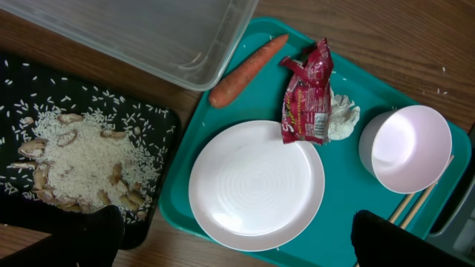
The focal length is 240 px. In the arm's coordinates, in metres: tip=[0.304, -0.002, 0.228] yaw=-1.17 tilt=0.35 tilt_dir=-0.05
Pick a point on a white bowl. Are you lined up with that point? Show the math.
White bowl: pixel (406, 136)
Going straight down, the gripper lands at: (210, 134)
Error right in the picture ~ 0.295 m
Error up in the picture ~ -0.008 m
Picture right, in the arm's axes = (cos(yaw), sin(yaw)) = (cos(-1.17), sin(-1.17)) = (0.390, -0.921)
Picture up, in the arm's axes = (-sin(yaw), cos(yaw)) = (0.921, 0.390)
Move = error right * picture right + error up * picture up = 0.295 * (0.390, -0.921) + (-0.008) * (0.921, 0.390) = (0.108, -0.275) m
New position = tip + move = (0.304, -0.002) + (0.108, -0.275) = (0.412, -0.277) m
Length of the move = sqrt(0.108**2 + (-0.275)**2) = 0.295 m
Lined up (within 0.02 m)? 0.295 >= 0.02, so no
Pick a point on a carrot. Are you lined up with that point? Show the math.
Carrot: pixel (231, 85)
Going straight down, the gripper lands at: (210, 134)
Error right in the picture ~ 0.026 m
Error up in the picture ~ 0.063 m
Picture right, in the arm's axes = (cos(yaw), sin(yaw)) = (cos(-1.17), sin(-1.17)) = (0.390, -0.921)
Picture up, in the arm's axes = (-sin(yaw), cos(yaw)) = (0.921, 0.390)
Move = error right * picture right + error up * picture up = 0.026 * (0.390, -0.921) + 0.063 * (0.921, 0.390) = (0.068, 0.001) m
New position = tip + move = (0.304, -0.002) + (0.068, 0.001) = (0.372, -0.001) m
Length of the move = sqrt(0.068**2 + 0.001**2) = 0.068 m
Lined up (within 0.02 m)? 0.068 >= 0.02, so no
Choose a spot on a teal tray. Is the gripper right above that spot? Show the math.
Teal tray: pixel (320, 248)
Going straight down, the gripper lands at: (210, 134)
Error right in the picture ~ 0.173 m
Error up in the picture ~ -0.186 m
Picture right, in the arm's axes = (cos(yaw), sin(yaw)) = (cos(-1.17), sin(-1.17)) = (0.390, -0.921)
Picture up, in the arm's axes = (-sin(yaw), cos(yaw)) = (0.921, 0.390)
Move = error right * picture right + error up * picture up = 0.173 * (0.390, -0.921) + (-0.186) * (0.921, 0.390) = (-0.104, -0.232) m
New position = tip + move = (0.304, -0.002) + (-0.104, -0.232) = (0.200, -0.234) m
Length of the move = sqrt((-0.104)**2 + (-0.232)**2) = 0.254 m
Lined up (within 0.02 m)? 0.254 >= 0.02, so no
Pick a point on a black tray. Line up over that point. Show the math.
Black tray: pixel (27, 213)
Going straight down, the gripper lands at: (210, 134)
Error right in the picture ~ -0.231 m
Error up in the picture ~ -0.097 m
Picture right, in the arm's axes = (cos(yaw), sin(yaw)) = (cos(-1.17), sin(-1.17)) = (0.390, -0.921)
Picture up, in the arm's axes = (-sin(yaw), cos(yaw)) = (0.921, 0.390)
Move = error right * picture right + error up * picture up = -0.231 * (0.390, -0.921) + (-0.097) * (0.921, 0.390) = (-0.179, 0.175) m
New position = tip + move = (0.304, -0.002) + (-0.179, 0.175) = (0.125, 0.173) m
Length of the move = sqrt((-0.179)**2 + 0.175**2) = 0.250 m
Already lined up (within 0.02 m)? 0.250 >= 0.02, so no
